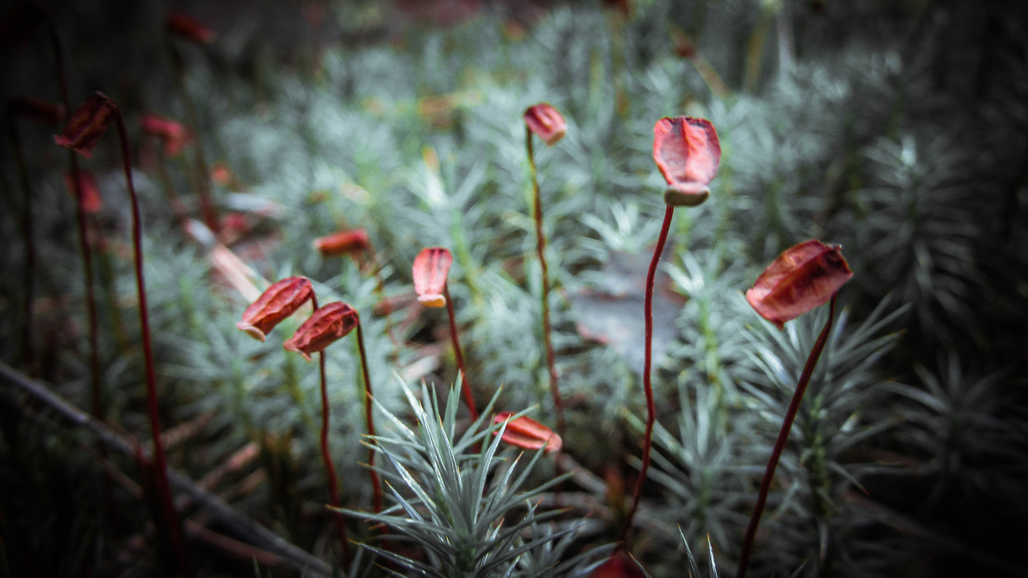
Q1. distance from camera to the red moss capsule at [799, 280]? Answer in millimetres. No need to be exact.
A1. 23

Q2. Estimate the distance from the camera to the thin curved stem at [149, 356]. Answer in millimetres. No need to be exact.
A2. 32

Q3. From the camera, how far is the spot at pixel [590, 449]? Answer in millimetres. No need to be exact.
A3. 42

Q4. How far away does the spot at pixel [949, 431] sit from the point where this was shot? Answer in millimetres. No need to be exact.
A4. 39

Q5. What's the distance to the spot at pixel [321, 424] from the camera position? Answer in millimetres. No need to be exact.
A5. 43

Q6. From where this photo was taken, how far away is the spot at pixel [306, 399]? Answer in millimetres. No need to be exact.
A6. 43

